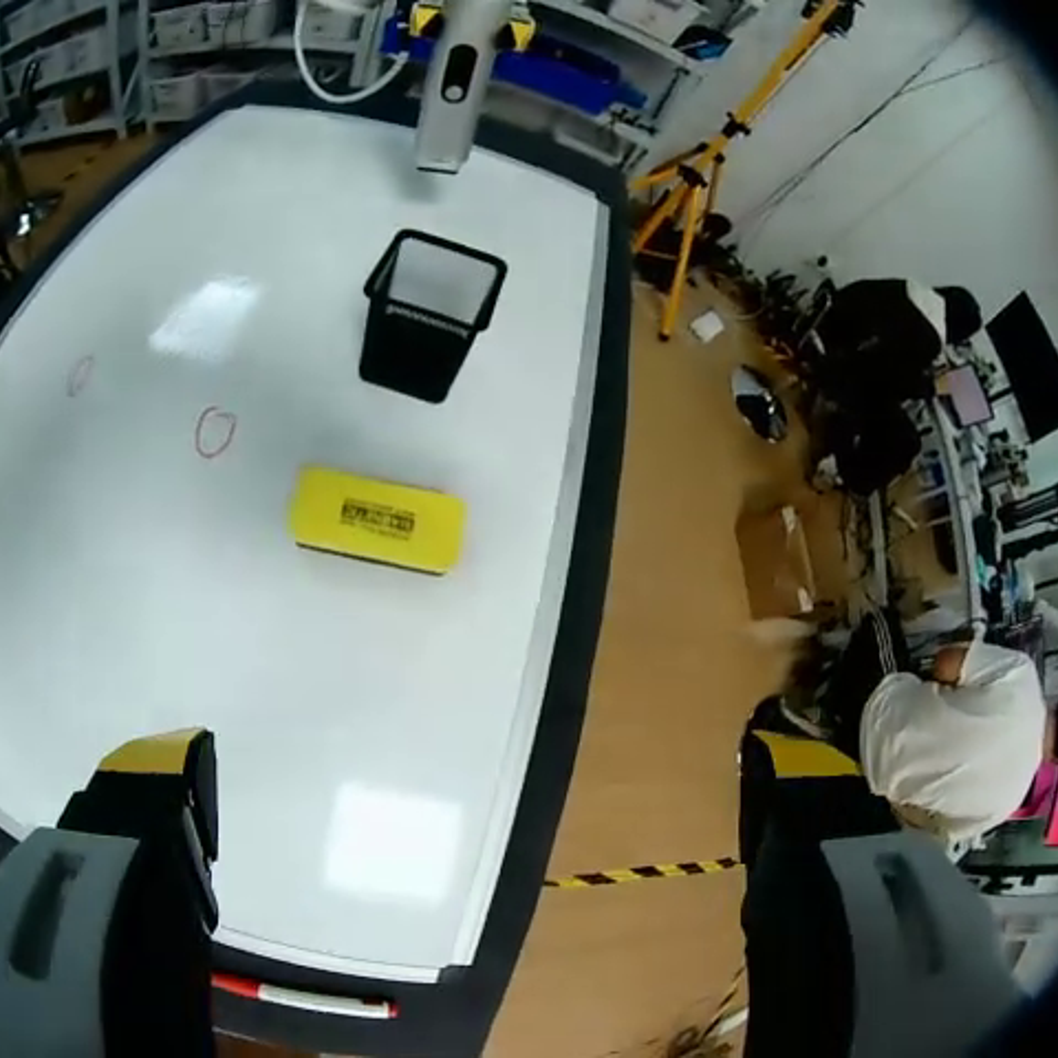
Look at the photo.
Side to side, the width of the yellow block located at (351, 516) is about 5 cm.
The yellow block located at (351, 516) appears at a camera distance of 28 cm.
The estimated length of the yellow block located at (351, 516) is 11 cm.
